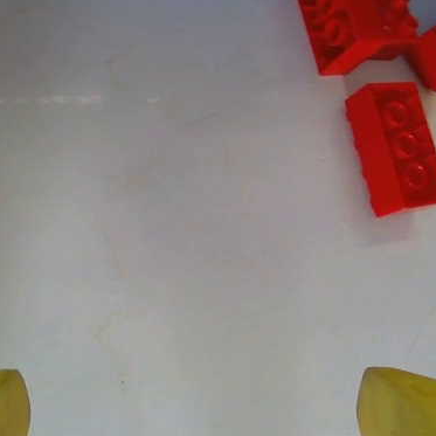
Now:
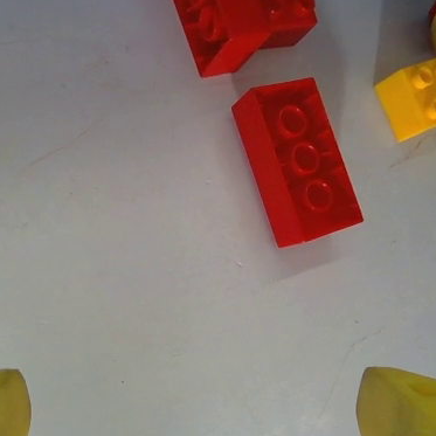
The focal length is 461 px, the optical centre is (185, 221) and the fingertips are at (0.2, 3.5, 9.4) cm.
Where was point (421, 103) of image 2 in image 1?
out of view
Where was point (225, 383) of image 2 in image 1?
[328, 323]
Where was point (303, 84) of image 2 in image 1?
[407, 86]
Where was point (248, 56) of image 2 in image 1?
[359, 63]
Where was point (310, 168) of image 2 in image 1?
[410, 152]
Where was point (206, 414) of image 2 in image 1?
[313, 346]
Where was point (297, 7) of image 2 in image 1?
[404, 26]
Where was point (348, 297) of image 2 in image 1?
[429, 269]
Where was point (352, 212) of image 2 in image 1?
out of view
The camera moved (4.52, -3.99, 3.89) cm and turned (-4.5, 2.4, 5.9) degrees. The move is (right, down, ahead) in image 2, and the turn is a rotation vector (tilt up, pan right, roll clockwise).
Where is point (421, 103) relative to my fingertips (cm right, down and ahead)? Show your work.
Same point in image 1: out of view, so can't triangulate
Depth by eye ≈ 21.4 cm
Right of the camera = (x - centre x) × depth / focal length = (421 - 185) × 21.4 / 461 = 11.0 cm
Down from the camera = (y - centre y) × depth / focal length = (103 - 221) × 21.4 / 461 = -5.5 cm
From the fingertips = (right, down, depth) - fingertips = (11.0, -5.5, 21.4) - (0.2, 3.5, 9.4) = (10.8, -9.0, 12.0) cm
Would the fingertips close on that exact spot? no
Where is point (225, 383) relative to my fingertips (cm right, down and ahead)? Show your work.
Same point in image 1: (328, 323)
Lens distortion: small
Without the rotation = (328, 323) rotated by (4.5, -2.4, -5.9) degrees = (313, 271)
Shift in y = 271 - 383 = -112 px
Pixels from centre = 271 - 221 = 50 px
Depth = (focal length × move down - pixels from centre × move ahead) / shift = (461 × (-3.99) - 50 × 3.89) / (-112) = (-1839.39 - 194.5) / (-112) = -2033.89 / (-112) = 18.2 cm
Right of the camera = (x - centre x) × depth / focal length = (225 - 185) × 18.2 / 461 = 1.6 cm
Down from the camera = (y - centre y) × depth / focal length = (383 - 221) × 18.2 / 461 = 6.4 cm
From the fingertips = (right, down, depth) - fingertips = (1.6, 6.4, 18.2) - (0.2, 3.5, 9.4) = (1.4, 2.9, 8.8) cm
Would the fingertips close on that exact spot? no
